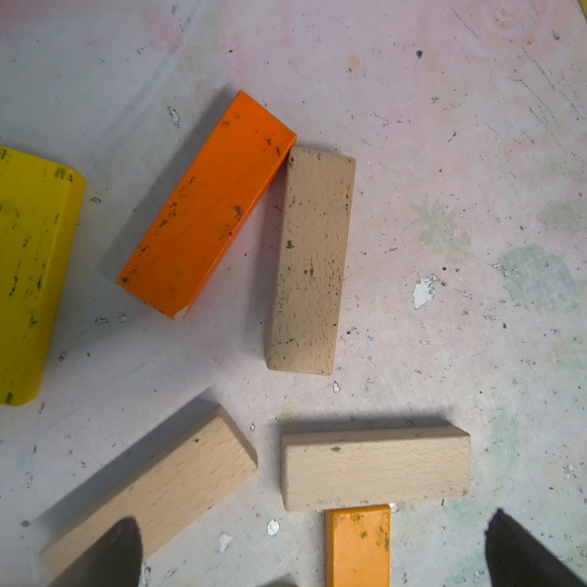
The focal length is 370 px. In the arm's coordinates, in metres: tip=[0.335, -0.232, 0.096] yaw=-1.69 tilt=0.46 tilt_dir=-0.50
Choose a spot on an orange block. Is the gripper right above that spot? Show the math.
Orange block: pixel (178, 254)
Spot straight below the gripper: (282, 416)
Offset right in the picture ≈ -0.044 m
Offset up in the picture ≈ 0.069 m
Picture right, in the arm's axes = (cos(yaw), sin(yaw)) = (cos(-1.69), sin(-1.69)) = (-0.119, -0.993)
Picture up, in the arm's axes = (-sin(yaw), cos(yaw)) = (0.993, -0.119)
Move = offset right × picture right + offset up × picture up = -0.044 × (-0.119, -0.993) + 0.069 × (0.993, -0.119) = (0.074, 0.035) m
New position = tip + move = (0.335, -0.232) + (0.074, 0.035) = (0.409, -0.197) m
Length of the move = √(0.074² + 0.035²) = 0.082 m
Lined up (within 0.02 m)? 0.082 ≥ 0.02, so no
